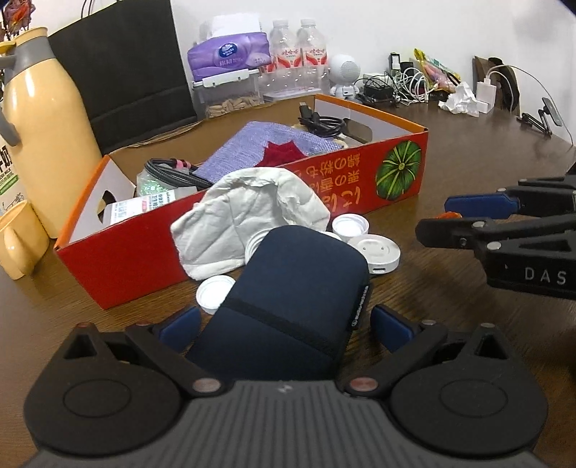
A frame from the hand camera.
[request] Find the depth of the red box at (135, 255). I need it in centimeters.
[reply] About 16.6 centimeters.
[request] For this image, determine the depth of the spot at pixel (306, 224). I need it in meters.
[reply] 0.186 meters, roughly.
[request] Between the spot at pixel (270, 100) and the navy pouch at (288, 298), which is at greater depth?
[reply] The spot at pixel (270, 100) sits farther back.
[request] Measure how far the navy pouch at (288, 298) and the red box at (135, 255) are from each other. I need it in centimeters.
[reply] It comes to 11.3 centimeters.
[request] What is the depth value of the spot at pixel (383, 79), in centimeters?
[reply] 55.4 centimeters or so.
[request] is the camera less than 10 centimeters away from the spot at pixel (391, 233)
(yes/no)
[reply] No
